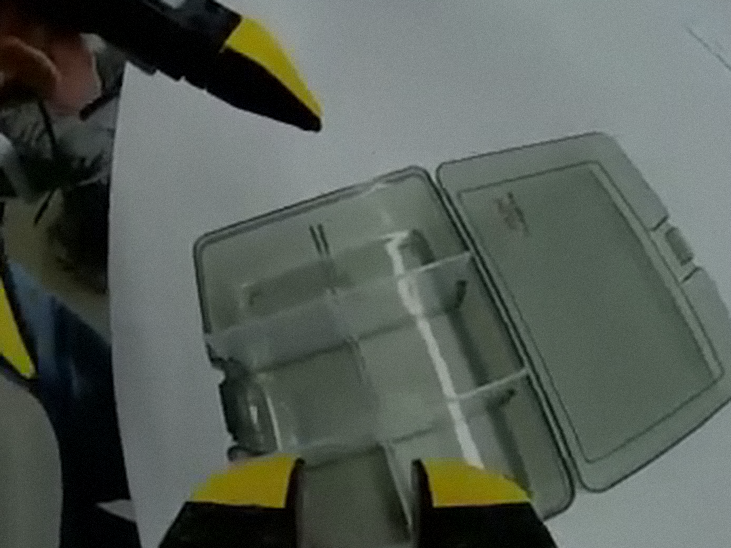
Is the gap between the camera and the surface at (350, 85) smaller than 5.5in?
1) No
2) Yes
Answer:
1
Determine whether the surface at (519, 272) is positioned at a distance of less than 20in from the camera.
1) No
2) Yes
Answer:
2
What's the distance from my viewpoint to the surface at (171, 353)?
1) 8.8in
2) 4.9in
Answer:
1
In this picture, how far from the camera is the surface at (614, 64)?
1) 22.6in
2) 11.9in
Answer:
2
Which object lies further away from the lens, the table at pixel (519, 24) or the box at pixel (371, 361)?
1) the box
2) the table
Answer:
2
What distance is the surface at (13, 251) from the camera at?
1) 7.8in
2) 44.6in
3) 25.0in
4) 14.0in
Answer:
2
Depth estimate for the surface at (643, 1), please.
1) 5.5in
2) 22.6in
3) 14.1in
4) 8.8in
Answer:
3
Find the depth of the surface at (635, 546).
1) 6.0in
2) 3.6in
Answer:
1
